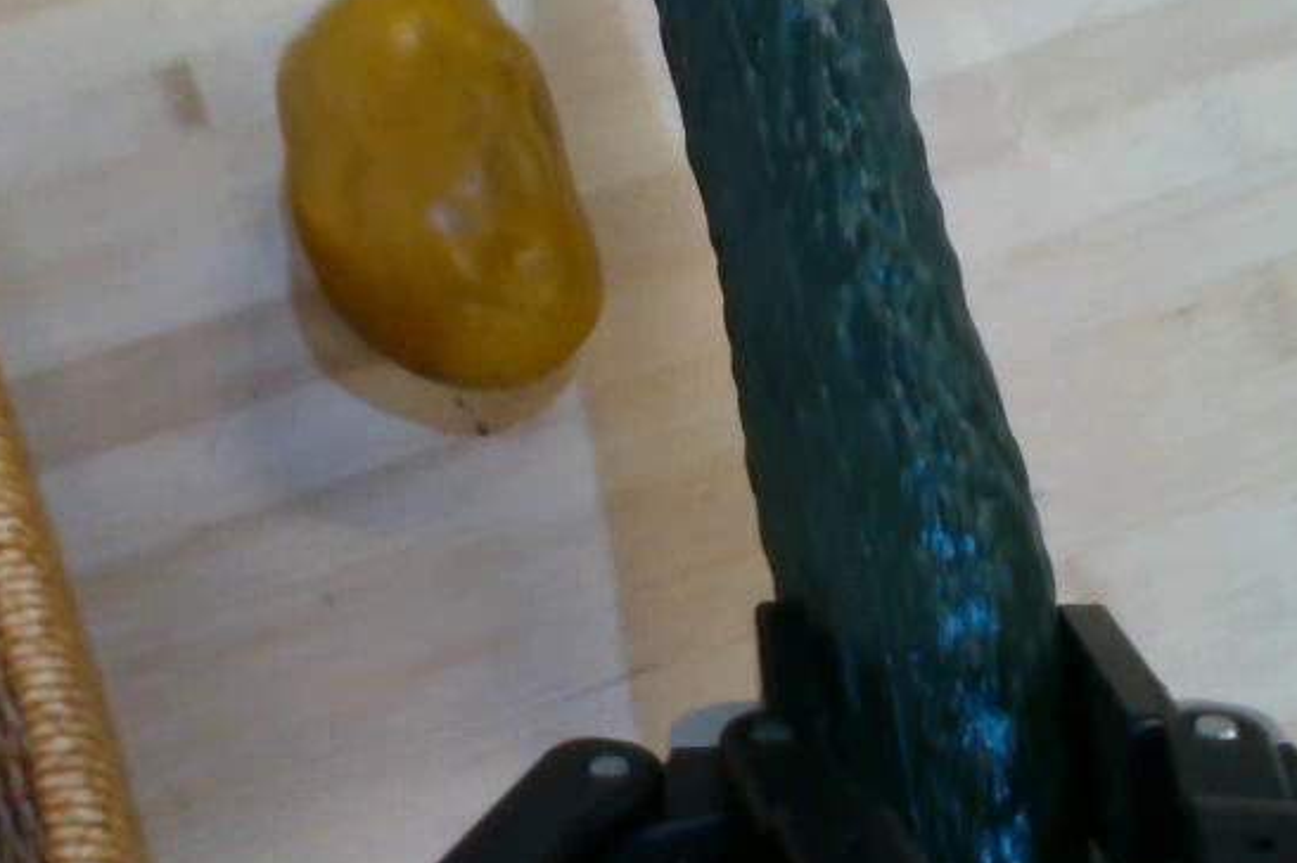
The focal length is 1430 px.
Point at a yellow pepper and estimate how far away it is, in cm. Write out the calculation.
Position in the image: (439, 179)
Edge pixels: (299, 241), (568, 156)
Apparent size = √((568 − 299)² + (241 − 156)²) = 282 px
True size ≈ 5.7 cm
Depth = focal length × true size / apparent size = 1430 × 5.7 / 282 = 28.9 cm
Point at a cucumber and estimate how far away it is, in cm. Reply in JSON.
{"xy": [861, 342], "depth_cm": 16.9}
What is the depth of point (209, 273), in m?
0.333
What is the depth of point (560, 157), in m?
0.298
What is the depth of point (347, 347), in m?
0.326
